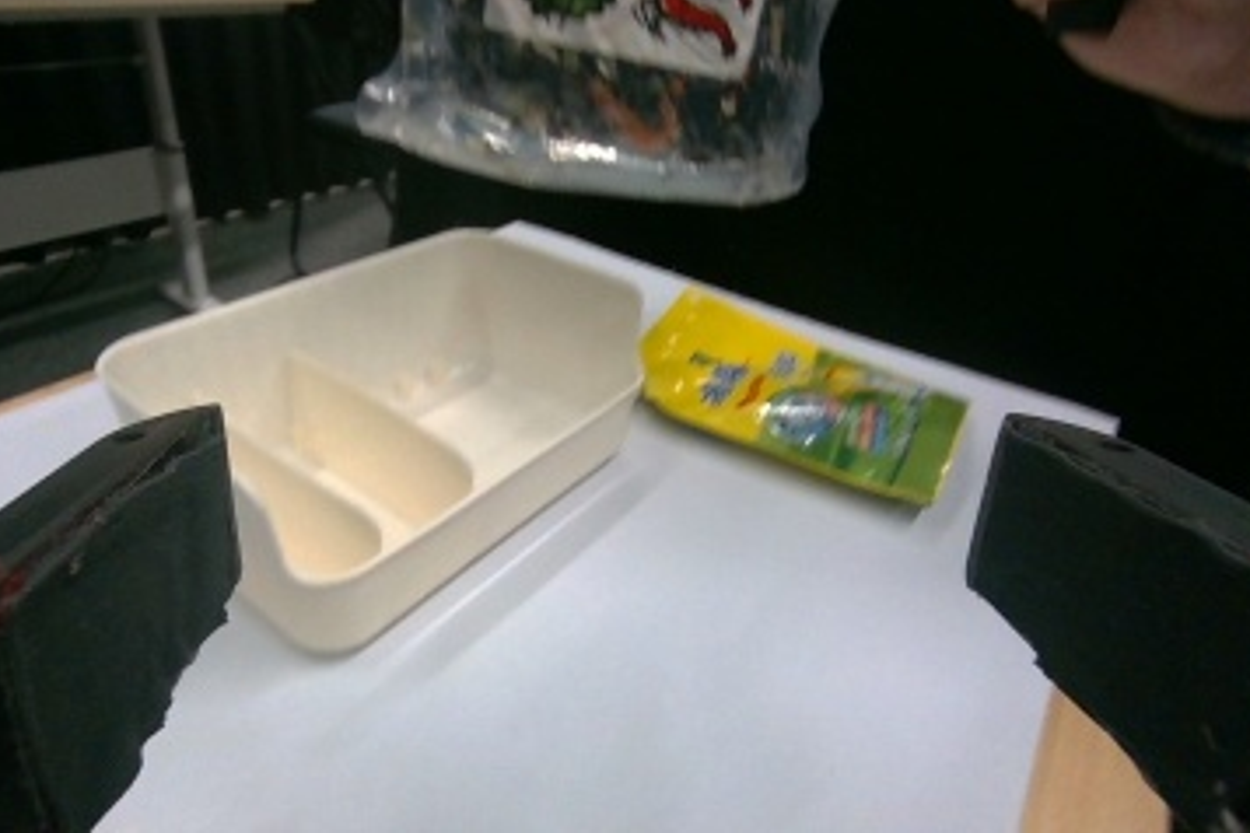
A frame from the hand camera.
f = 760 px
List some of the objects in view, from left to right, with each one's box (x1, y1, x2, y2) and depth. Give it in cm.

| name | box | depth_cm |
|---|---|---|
| white plastic tray | [98, 231, 641, 651] | 34.0 |
| yellow snack packet | [641, 287, 966, 504] | 49.4 |

